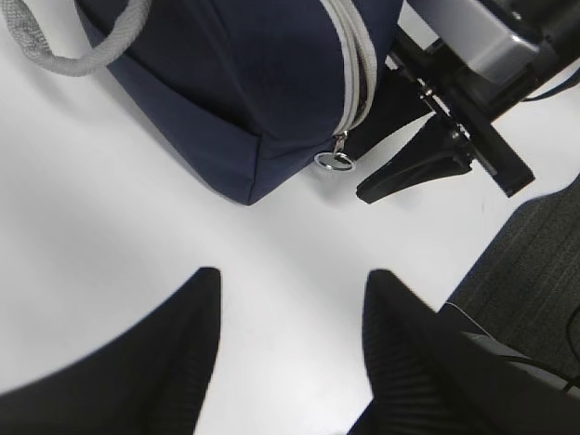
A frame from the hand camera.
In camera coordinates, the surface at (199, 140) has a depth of 30 cm.
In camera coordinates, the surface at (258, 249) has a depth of 36 cm.
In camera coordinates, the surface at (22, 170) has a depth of 35 cm.
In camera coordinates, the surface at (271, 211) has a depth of 37 cm.
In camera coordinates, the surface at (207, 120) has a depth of 27 cm.
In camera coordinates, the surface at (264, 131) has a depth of 25 cm.
